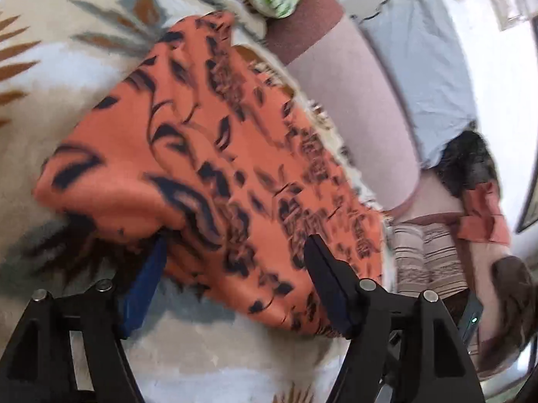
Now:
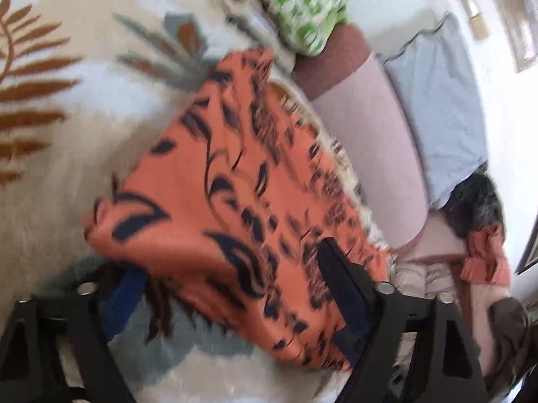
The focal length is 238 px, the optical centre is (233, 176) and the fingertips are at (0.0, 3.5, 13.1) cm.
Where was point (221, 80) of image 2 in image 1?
[172, 40]
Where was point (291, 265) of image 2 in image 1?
[266, 221]
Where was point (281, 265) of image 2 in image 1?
[254, 222]
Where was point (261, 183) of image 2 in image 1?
[223, 137]
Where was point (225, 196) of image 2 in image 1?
[170, 142]
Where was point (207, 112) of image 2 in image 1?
[154, 67]
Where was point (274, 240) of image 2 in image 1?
[244, 195]
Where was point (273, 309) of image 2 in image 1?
[242, 266]
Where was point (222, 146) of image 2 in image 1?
[168, 97]
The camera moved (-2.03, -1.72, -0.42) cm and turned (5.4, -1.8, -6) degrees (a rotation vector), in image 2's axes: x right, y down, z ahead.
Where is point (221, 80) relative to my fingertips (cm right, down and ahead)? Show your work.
Same point in image 1: (172, 40)
Lens distortion: too large to triangulate
Estimated depth ≈ 15.4 cm
Right of the camera ≈ -0.8 cm
Down from the camera ≈ -6.6 cm
Offset = (right, down, depth) − fingertips = (-0.8, -6.6, 15.4) − (0.0, 3.5, 13.1) = (-0.8, -10.1, 2.3) cm
Between the fingers? no
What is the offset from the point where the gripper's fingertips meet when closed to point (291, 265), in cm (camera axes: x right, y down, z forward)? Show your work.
Same point in image 1: (266, 221)
Lens distortion: too large to triangulate
Estimated depth ≈ 17.8 cm
Right of the camera ≈ 4.6 cm
Down from the camera ≈ 7.2 cm
Offset = (right, down, depth) − fingertips = (4.6, 7.2, 17.8) − (0.0, 3.5, 13.1) = (4.6, 3.7, 4.7) cm
Between the fingers? no
